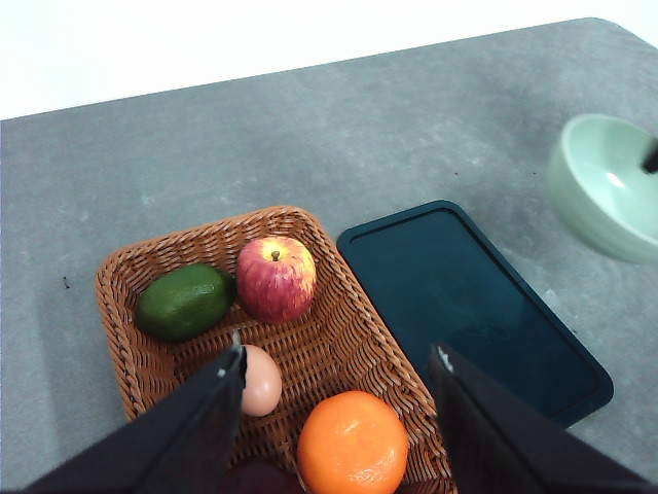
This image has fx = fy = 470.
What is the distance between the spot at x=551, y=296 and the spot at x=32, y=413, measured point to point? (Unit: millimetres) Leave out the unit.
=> 495
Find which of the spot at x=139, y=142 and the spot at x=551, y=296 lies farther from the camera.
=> spot at x=139, y=142
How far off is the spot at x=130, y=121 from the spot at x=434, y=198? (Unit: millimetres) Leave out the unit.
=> 411
